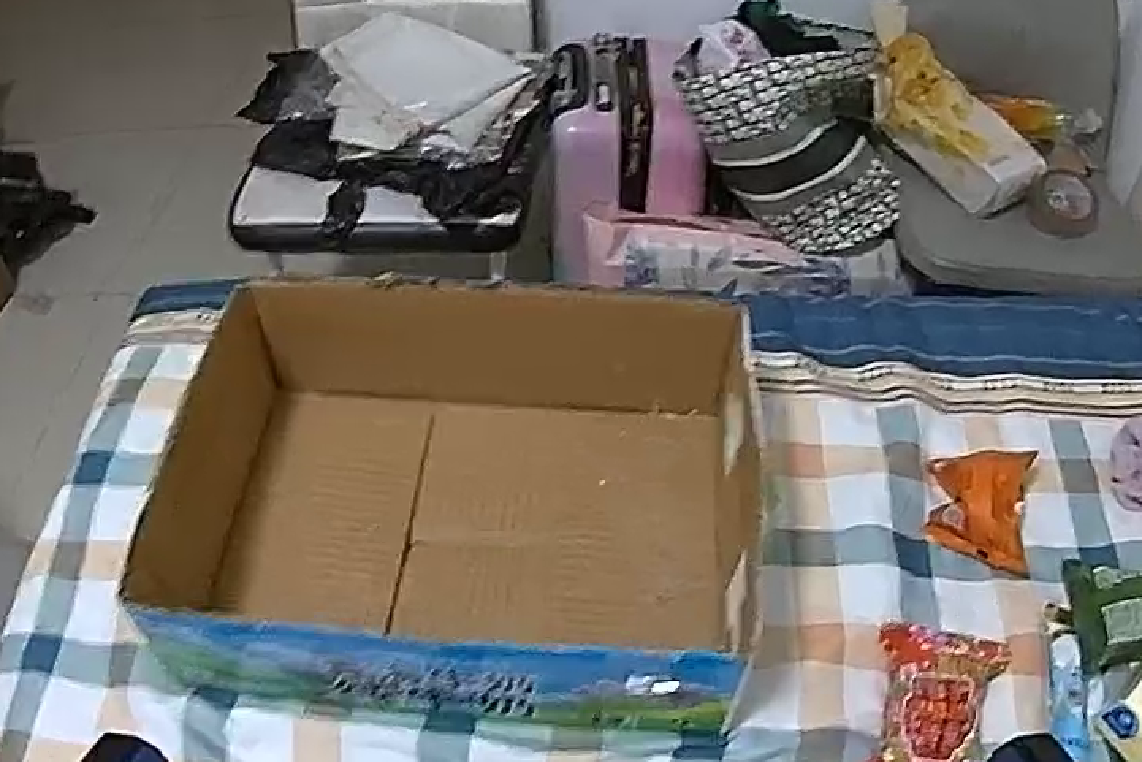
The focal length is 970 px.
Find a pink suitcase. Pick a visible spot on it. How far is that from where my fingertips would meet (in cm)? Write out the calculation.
Where the fingertips would meet: at (576, 708), depth ~ 13.1 cm
Pink suitcase: at (624, 144), depth ~ 131.7 cm
Ahead = object depth - fingertip depth = 131.7 - 13.1 = 118.6 cm
Right of the fingertips ~ 6.5 cm
Down from the fingertips ~ -46.9 cm
Straight-line distance = sqrt(ahead**2 + right**2 + down**2) = sqrt(118.6**2 + 6.5**2 + (-46.9)**2) = 127.7 cm
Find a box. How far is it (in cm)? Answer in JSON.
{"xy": [491, 501], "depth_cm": 62.8}
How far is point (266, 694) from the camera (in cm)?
52.6
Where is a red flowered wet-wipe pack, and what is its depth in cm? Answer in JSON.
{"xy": [941, 674], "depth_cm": 54.0}
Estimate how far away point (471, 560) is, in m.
0.602
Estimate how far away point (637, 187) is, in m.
1.360
